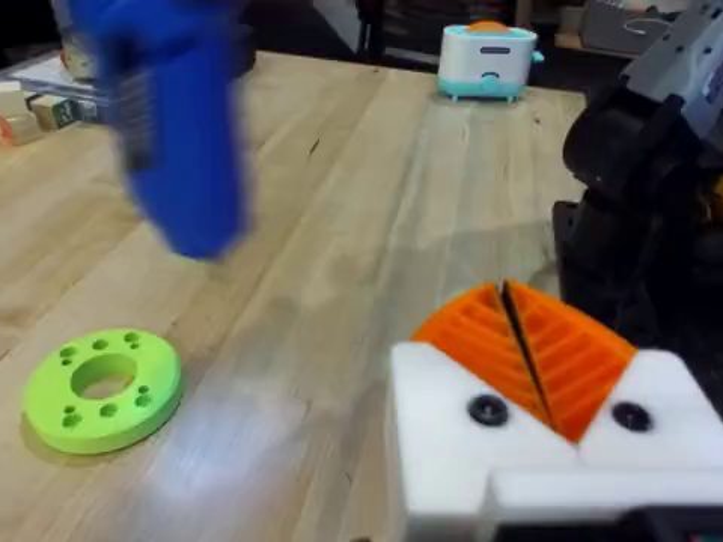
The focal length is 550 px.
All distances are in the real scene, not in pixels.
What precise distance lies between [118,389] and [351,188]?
31.7 centimetres

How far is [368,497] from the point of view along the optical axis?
0.992 ft

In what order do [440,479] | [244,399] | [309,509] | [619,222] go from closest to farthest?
1. [440,479]
2. [309,509]
3. [244,399]
4. [619,222]

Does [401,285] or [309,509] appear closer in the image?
[309,509]

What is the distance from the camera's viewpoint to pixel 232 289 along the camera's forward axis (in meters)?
0.439

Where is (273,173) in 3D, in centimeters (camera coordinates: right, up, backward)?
(-9.6, 10.6, -60.0)

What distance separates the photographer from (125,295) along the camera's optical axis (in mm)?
426

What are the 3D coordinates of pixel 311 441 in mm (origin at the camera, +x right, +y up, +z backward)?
(-30, -103, -329)

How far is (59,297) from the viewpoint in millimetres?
420

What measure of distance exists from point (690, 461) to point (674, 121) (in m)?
0.345

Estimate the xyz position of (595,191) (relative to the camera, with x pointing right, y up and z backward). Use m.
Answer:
(0.192, 0.065, -0.447)

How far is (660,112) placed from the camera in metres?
0.381

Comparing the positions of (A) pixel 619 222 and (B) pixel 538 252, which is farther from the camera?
(B) pixel 538 252

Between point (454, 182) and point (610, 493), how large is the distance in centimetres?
53.4

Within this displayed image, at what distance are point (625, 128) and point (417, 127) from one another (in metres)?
0.365

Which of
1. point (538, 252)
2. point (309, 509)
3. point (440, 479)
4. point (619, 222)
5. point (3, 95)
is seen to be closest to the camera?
point (440, 479)

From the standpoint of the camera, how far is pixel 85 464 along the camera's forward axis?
0.310m

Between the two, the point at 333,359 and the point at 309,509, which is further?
the point at 333,359

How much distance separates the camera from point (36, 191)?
54.2 centimetres

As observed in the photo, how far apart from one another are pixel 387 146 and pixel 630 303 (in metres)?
0.347

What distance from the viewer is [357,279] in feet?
1.505

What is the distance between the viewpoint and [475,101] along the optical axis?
816 mm

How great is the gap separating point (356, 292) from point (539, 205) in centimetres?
24.8
